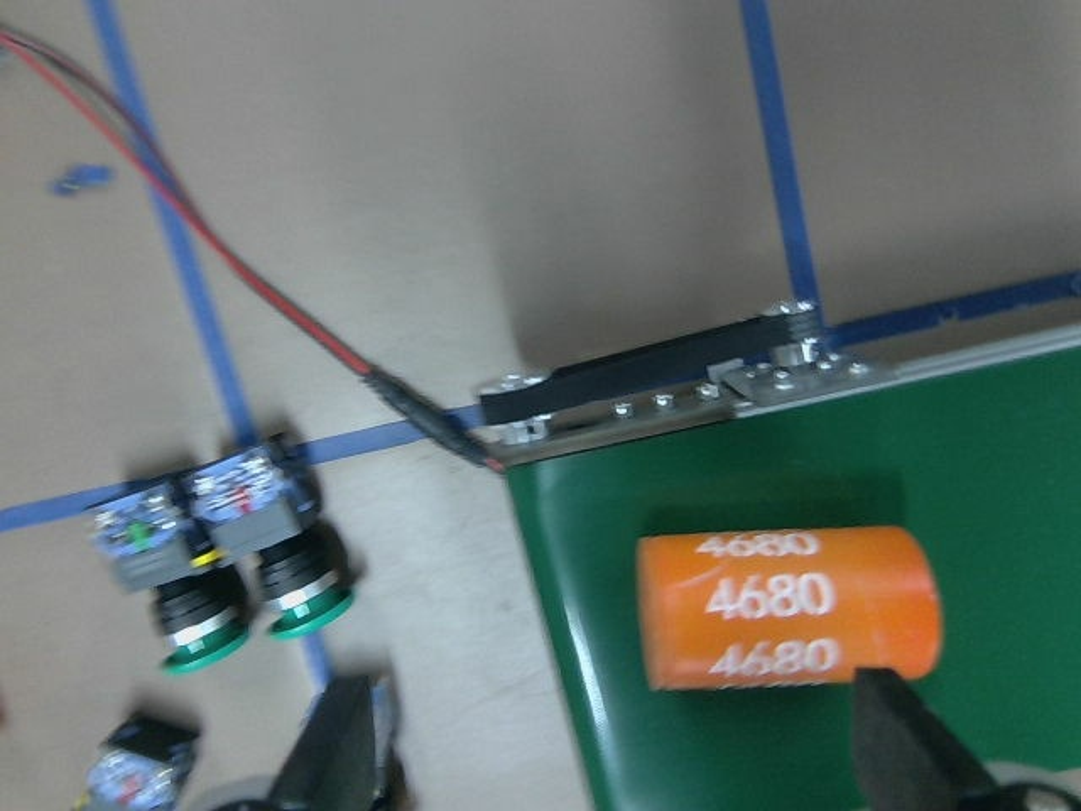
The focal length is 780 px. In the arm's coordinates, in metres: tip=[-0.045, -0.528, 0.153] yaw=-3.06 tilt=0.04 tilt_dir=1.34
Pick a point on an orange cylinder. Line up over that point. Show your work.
Orange cylinder: at (786, 607)
Spot straight below the gripper: (588, 534)
Gap right in the picture ≈ 0.058 m
Gap up in the picture ≈ -0.015 m
Picture right, in the arm's axes = (cos(yaw), sin(yaw)) = (cos(-3.06), sin(-3.06)) = (-0.997, -0.082)
Picture up, in the arm's axes = (-sin(yaw), cos(yaw)) = (0.082, -0.997)
Move = gap right * picture right + gap up * picture up = 0.058 * (-0.997, -0.082) + (-0.015) * (0.082, -0.997) = (-0.059, 0.010) m
New position = tip + move = (-0.045, -0.528) + (-0.059, 0.010) = (-0.104, -0.518) m
Distance to move = sqrt((-0.059)^2 + 0.010^2) = 0.060 m
Lined up to begin with (within 0.02 m)? 0.060 >= 0.02, so no
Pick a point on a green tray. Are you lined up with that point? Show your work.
Green tray: at (966, 460)
Spot straight below the gripper: (588, 534)
Gap right in the picture ≈ 0.122 m
Gap up in the picture ≈ 0.023 m
Picture right, in the arm's axes = (cos(yaw), sin(yaw)) = (cos(-3.06), sin(-3.06)) = (-0.997, -0.082)
Picture up, in the arm's axes = (-sin(yaw), cos(yaw)) = (0.082, -0.997)
Move = gap right * picture right + gap up * picture up = 0.122 * (-0.997, -0.082) + 0.023 * (0.082, -0.997) = (-0.120, -0.033) m
New position = tip + move = (-0.045, -0.528) + (-0.120, -0.033) = (-0.165, -0.561) m
Distance to move = sqrt((-0.120)^2 + (-0.033)^2) = 0.124 m
Lined up (within 0.02 m)? 0.124 >= 0.02, so no
